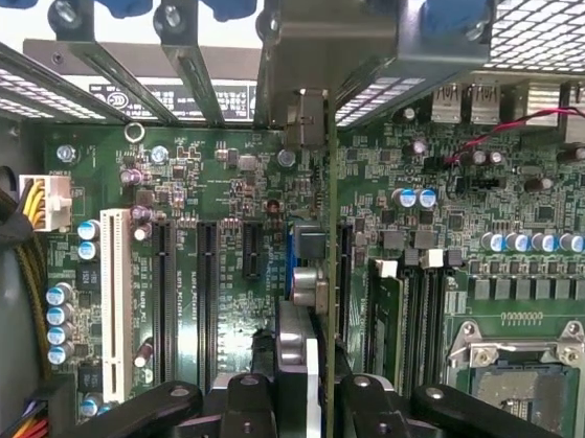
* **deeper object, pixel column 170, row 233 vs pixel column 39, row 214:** pixel column 170, row 233
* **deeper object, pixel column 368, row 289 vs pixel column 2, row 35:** pixel column 368, row 289
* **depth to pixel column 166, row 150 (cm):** 18.6
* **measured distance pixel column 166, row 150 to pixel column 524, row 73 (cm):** 15.2
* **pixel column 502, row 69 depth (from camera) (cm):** 16.3
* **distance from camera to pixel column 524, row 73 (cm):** 16.5
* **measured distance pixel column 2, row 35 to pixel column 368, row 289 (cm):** 16.8
